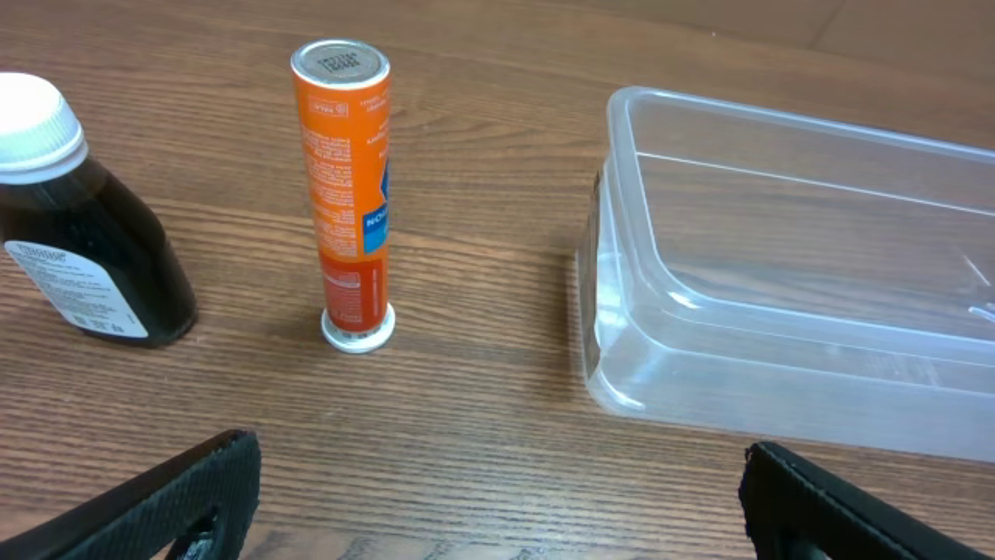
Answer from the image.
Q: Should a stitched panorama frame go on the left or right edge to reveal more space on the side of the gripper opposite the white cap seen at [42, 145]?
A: right
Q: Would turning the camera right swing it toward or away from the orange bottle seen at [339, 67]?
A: away from
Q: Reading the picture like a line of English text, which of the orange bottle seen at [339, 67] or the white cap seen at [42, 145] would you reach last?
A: the orange bottle
